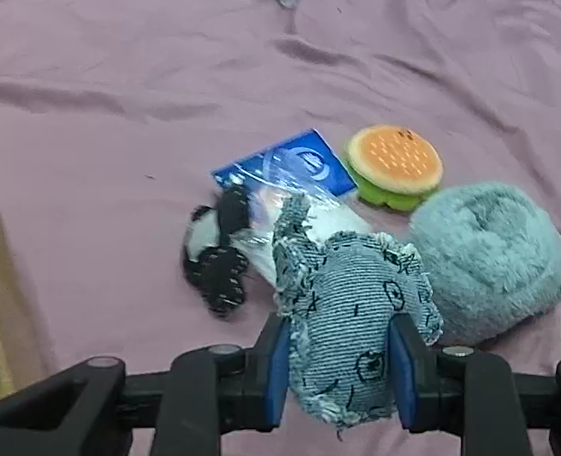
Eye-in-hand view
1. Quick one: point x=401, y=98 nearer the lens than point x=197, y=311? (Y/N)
N
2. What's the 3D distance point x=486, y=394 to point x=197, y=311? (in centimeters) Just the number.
22.4
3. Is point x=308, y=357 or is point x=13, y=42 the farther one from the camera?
point x=13, y=42
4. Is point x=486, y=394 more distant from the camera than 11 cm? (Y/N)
N
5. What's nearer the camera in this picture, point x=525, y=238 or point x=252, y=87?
point x=525, y=238
